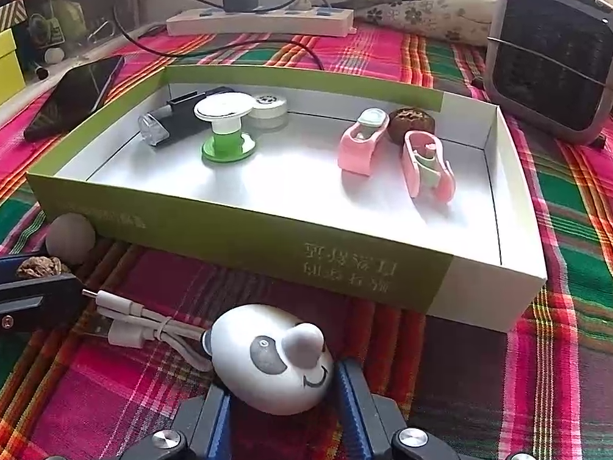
[request] Exceeds 5.2 centimeters in width: the white oval gadget seen at (274,360)? (Y/N)
[reply] N
[request] Please identify which of the white oval gadget seen at (274,360) and the small heater seen at (559,44) is nearest the camera.
[reply] white oval gadget
